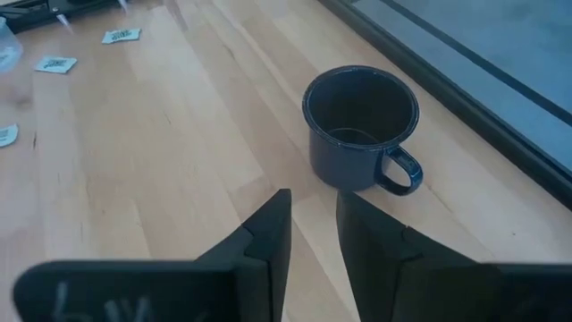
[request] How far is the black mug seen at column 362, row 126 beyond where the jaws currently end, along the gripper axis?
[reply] 23.3 centimetres.
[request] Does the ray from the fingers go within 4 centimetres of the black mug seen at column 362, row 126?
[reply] No.
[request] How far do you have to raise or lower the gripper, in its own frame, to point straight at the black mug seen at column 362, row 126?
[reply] Down: 2.5 centimetres.
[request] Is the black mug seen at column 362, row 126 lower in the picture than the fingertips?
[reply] No.
